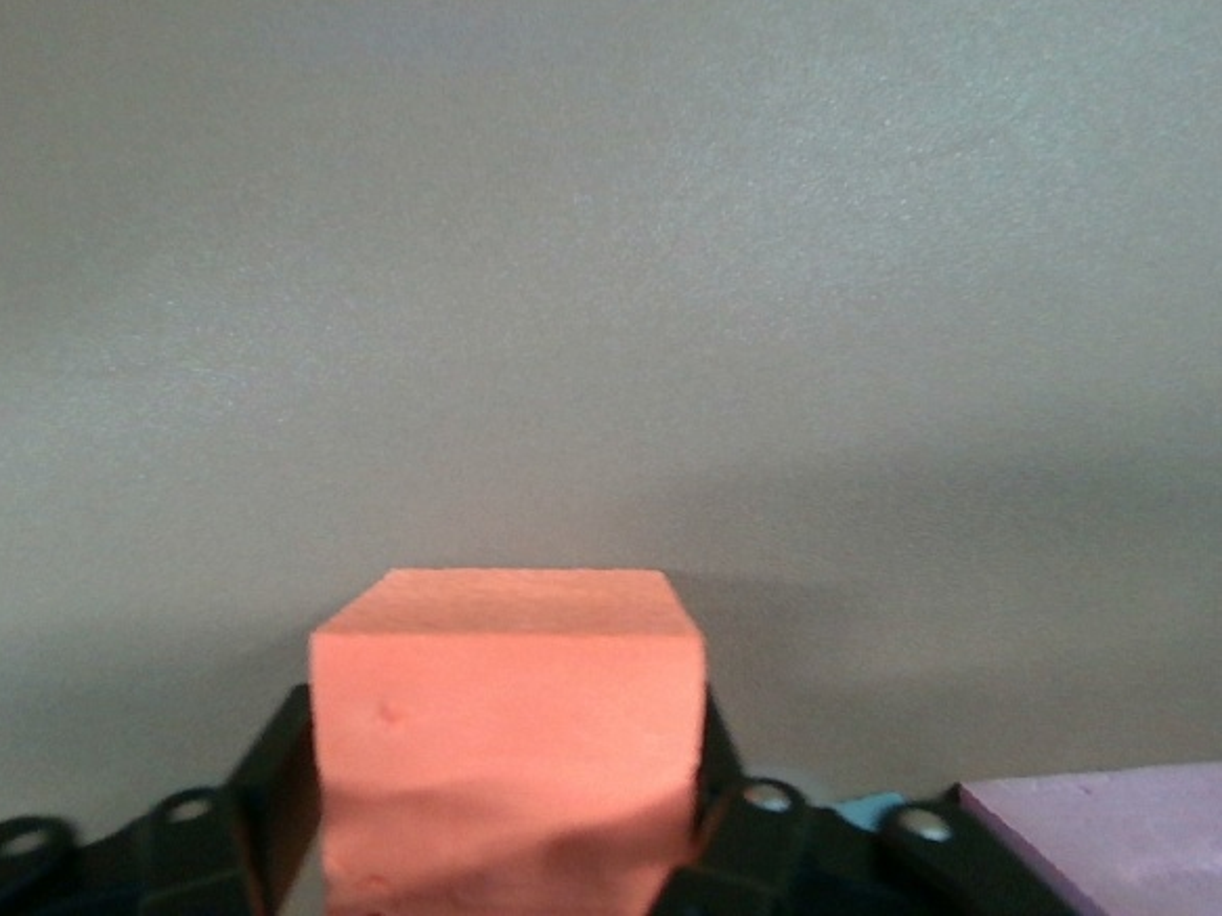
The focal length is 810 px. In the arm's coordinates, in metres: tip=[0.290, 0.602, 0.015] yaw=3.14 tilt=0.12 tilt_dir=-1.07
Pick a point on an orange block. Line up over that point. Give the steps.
Orange block: pixel (504, 717)
Going straight down, the gripper lands at: (502, 711)
Gap right in the image ≈ 0.005 m
Gap up in the image ≈ 0.012 m
Image right, in the arm's axes = (cos(yaw), sin(yaw)) = (cos(3.14), sin(3.14)) = (-1.000, 0.002)
Image up, in the arm's axes = (-sin(yaw), cos(yaw)) = (-0.002, -1.000)
Move = gap right * image right + gap up * image up = 0.005 * (-1.000, 0.002) + 0.012 * (-0.002, -1.000) = (-0.005, -0.012) m
New position = tip + move = (0.290, 0.602) + (-0.005, -0.012) = (0.285, 0.590) m
Distance to move = sqrt((-0.005)^2 + (-0.012)^2) = 0.013 m
Lined up before the move (within 0.02 m)? 0.013 < 0.02, so yes
